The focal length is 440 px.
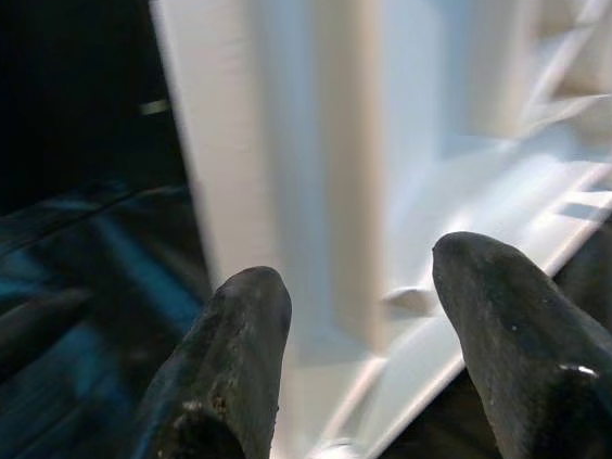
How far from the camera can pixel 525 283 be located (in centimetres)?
7.0

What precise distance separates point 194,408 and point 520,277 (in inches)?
2.13

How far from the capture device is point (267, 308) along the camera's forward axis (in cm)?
7.8

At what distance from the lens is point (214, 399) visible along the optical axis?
63mm

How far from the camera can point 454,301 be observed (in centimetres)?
8.9

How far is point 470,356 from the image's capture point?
0.279 feet

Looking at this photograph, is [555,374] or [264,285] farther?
[264,285]

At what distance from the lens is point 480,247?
0.083 meters

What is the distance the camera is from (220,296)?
0.248 ft

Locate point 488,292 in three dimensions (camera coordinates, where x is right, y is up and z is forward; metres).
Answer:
(0.030, -0.010, 0.073)

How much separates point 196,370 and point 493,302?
0.155ft

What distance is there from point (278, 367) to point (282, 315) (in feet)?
0.034

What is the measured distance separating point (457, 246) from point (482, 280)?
15 millimetres

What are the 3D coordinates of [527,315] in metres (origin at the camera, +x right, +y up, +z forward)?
(0.033, -0.013, 0.065)

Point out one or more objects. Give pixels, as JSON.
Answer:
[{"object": "white ribs", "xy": [355, 158]}]

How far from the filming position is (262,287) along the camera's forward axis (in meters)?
0.080

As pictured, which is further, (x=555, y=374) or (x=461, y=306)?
(x=461, y=306)
